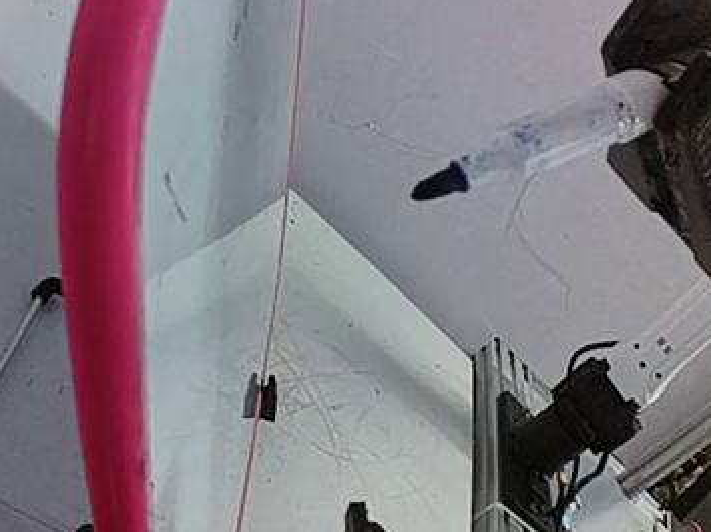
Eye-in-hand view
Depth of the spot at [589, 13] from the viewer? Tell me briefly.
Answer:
Approximately 70.2 centimeters.
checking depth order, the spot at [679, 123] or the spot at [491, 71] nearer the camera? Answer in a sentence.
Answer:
The spot at [679, 123] is closer to the camera.
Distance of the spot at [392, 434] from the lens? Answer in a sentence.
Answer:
The spot at [392, 434] sits about 57.9 centimeters away.
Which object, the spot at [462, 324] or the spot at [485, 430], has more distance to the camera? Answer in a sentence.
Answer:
I'd go with the spot at [462, 324].
